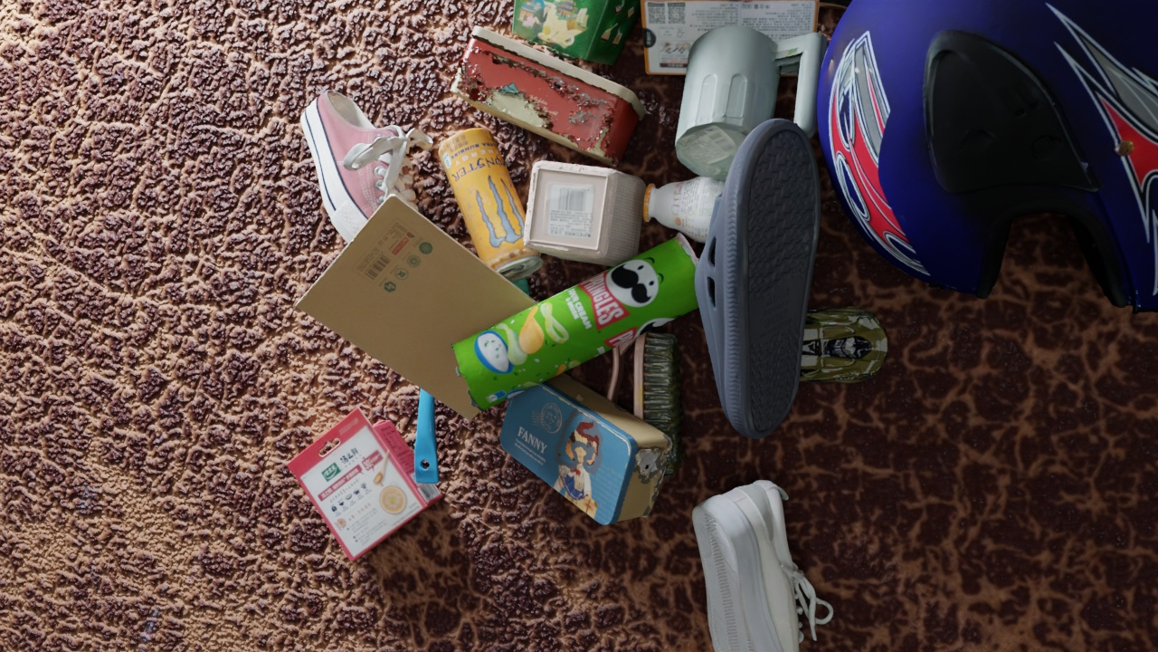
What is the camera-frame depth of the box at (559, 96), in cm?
78.1
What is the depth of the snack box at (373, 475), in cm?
88.2
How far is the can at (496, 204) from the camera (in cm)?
80.9
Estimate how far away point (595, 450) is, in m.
0.745
